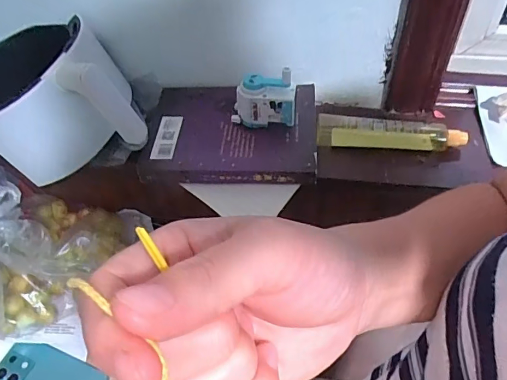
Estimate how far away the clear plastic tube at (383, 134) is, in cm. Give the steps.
Endpoints: (316, 129), (467, 142)
True span ≈ 21.1 cm
Span in the image = √((467 − 316)² + (142 − 129)²) = 152 px
Focal length ≈ 430 px
Distance = focal length × true span / span in the image = 430 × 21.1 / 152 = 59.7 cm
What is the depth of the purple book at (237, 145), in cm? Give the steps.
Endpoints: (137, 159), (316, 156)
True span ≈ 25.7 cm
Span in the image = √((316 − 137)² + (159 − 156)²) = 179 px
Distance = focal length × true span / span in the image = 430 × 25.7 / 179 = 61.7 cm
